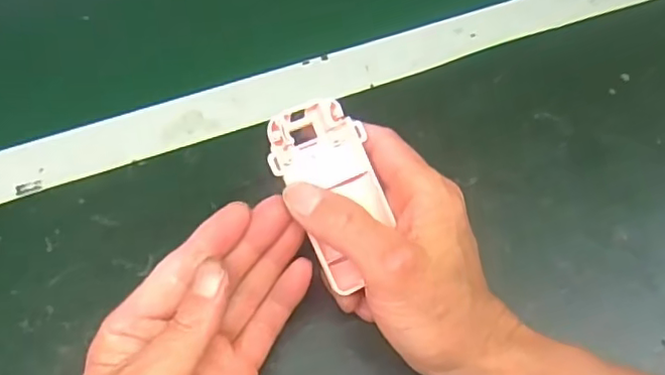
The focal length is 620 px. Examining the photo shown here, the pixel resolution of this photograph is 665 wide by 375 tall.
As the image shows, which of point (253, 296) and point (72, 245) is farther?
point (72, 245)

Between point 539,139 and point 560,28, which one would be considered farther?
point 560,28

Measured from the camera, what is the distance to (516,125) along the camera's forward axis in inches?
16.03

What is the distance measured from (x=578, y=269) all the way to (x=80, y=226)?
302mm

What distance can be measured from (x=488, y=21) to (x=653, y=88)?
123 mm

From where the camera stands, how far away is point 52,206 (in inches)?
15.14

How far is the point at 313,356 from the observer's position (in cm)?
34.1

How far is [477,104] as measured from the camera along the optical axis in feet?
1.366

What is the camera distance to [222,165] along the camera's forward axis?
0.385m

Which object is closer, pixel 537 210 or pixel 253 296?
pixel 253 296

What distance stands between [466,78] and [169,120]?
0.206 m

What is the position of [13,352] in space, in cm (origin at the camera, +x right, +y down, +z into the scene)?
(-17.8, 9.2, 34.3)

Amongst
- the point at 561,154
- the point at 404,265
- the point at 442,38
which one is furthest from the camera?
the point at 442,38

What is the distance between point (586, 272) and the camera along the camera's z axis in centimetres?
36.3

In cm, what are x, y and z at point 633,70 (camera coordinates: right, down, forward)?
(21.1, -8.2, 43.2)

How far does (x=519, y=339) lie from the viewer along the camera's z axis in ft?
0.956

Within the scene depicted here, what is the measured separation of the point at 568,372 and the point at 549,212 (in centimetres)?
12.3

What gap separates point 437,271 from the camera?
280 mm

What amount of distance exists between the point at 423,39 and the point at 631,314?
23.2 cm

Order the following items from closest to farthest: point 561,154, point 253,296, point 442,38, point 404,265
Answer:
1. point 404,265
2. point 253,296
3. point 561,154
4. point 442,38

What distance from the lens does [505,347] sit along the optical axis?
0.287 m

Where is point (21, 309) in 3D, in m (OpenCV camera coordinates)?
(-0.179, 0.070, 0.354)

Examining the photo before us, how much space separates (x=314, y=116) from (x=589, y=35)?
249 mm
